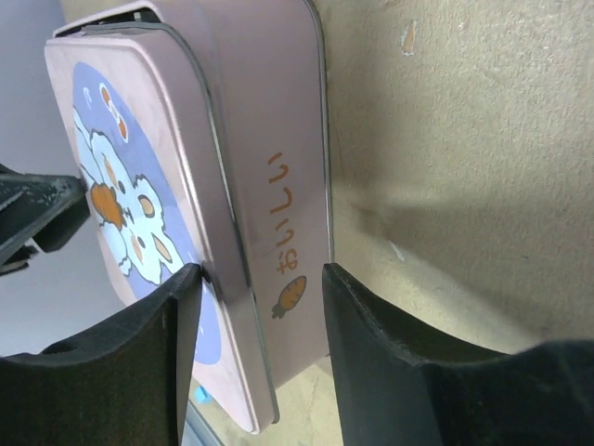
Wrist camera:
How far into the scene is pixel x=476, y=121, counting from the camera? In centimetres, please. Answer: Close to 11.6cm.
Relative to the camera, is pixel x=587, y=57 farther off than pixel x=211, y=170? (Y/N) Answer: N
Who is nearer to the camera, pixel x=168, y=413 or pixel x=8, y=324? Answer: Pixel x=168, y=413 is closer.
